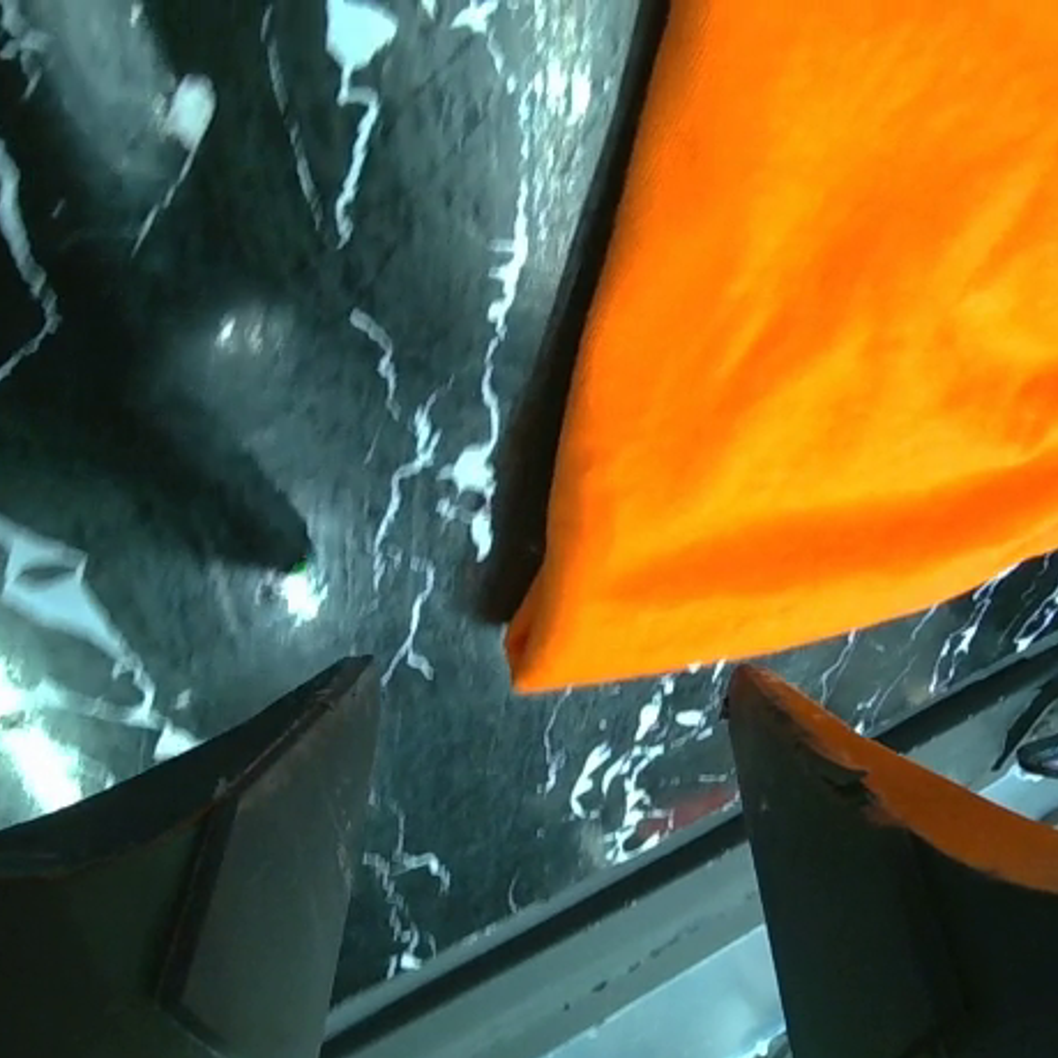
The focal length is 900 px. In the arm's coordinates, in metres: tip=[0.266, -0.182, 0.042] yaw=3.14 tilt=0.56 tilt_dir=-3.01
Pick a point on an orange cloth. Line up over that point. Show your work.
Orange cloth: pixel (950, 275)
Spot straight below the gripper: (465, 555)
Offset right in the picture ≈ 0.093 m
Offset up in the picture ≈ 0.041 m
Picture right, in the arm's axes = (cos(yaw), sin(yaw)) = (cos(3.14), sin(3.14)) = (-1.000, 0.002)
Picture up, in the arm's axes = (-sin(yaw), cos(yaw)) = (-0.002, -1.000)
Move = offset right * picture right + offset up * picture up = 0.093 * (-1.000, 0.002) + 0.041 * (-0.002, -1.000) = (-0.093, -0.041) m
Goal = tip + move = (0.266, -0.182) + (-0.093, -0.041) = (0.173, -0.223) m
Distance to move = sqrt((-0.093)^2 + (-0.041)^2) = 0.102 m
Lined up before the move (within 0.02 m)? 0.102 >= 0.02, so no
